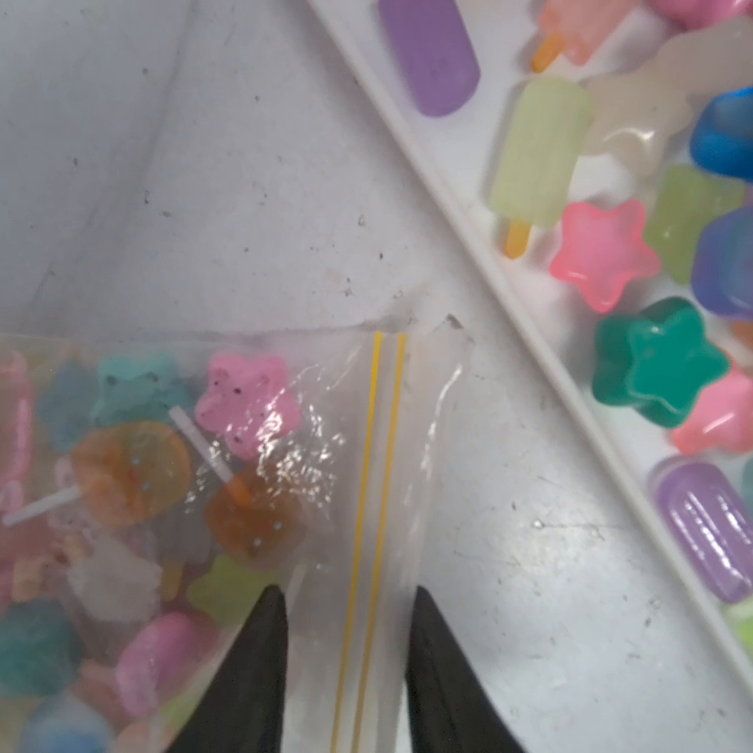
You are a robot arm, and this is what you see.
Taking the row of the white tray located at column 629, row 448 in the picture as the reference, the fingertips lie below it.
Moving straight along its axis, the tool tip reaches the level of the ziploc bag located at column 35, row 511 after 0.009 m.
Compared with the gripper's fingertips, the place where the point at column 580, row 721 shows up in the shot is lower.
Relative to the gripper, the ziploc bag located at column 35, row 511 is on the left.
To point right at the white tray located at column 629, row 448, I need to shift 0.062 m to the right and 0.031 m up.
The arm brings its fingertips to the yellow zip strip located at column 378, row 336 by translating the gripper 0.006 m to the right, 0.049 m up and 0.033 m forward.
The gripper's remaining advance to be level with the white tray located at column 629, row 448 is 0.015 m.
